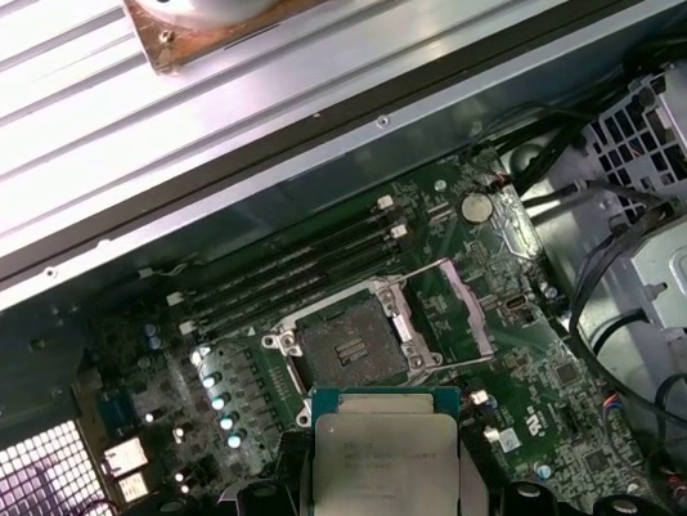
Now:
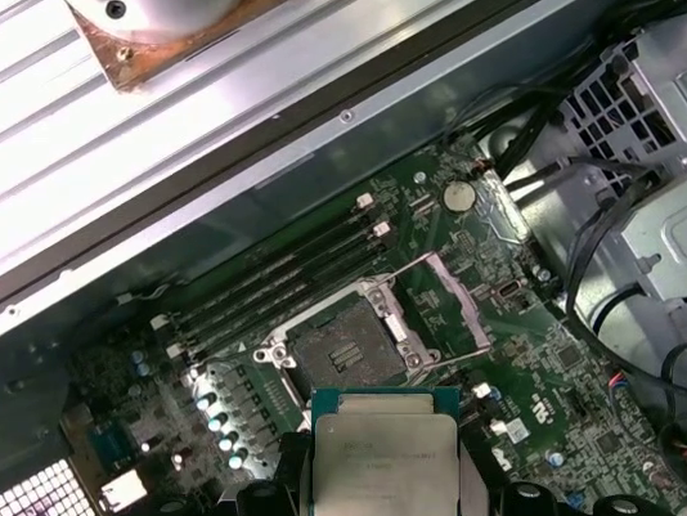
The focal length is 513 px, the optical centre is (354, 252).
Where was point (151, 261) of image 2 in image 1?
[178, 240]
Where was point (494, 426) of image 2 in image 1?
[488, 433]
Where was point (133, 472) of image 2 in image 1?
[135, 441]
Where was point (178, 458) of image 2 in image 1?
[179, 432]
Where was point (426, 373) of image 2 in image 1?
[427, 375]
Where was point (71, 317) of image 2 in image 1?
[95, 285]
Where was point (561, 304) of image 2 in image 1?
[565, 322]
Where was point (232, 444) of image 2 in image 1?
[232, 424]
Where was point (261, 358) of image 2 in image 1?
[269, 344]
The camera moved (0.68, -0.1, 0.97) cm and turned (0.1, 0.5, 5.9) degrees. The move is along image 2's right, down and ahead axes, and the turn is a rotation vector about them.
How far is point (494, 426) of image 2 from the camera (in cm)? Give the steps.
In image 1: (488, 433)
Lens distortion: small
Corrected for the turn = (488, 433) rotated by (-0.1, -0.5, -5.9) degrees = (501, 419)
Shift in x = 501 - 494 = 7 px, too small to triangulate
Estimated depth ~ 30.0 cm
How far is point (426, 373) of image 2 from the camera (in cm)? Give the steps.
In image 1: (427, 375)
Lens distortion: small
Corrected for the turn = (427, 375) rotated by (-0.1, -0.5, -5.9) degrees = (435, 368)
Shift in x = 435 - 426 = 9 px, too small to triangulate
Estimated depth ~ 32.1 cm
